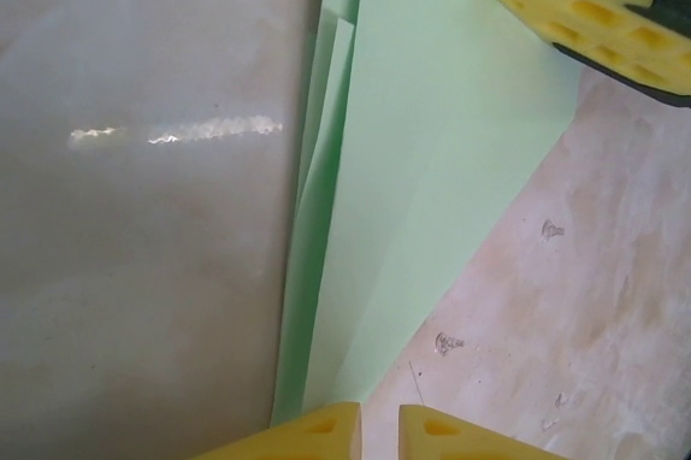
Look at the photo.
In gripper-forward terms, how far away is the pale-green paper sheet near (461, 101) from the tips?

0.045 m.

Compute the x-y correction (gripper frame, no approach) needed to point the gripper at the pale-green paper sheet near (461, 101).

0.018 m to the right and 0.055 m up.

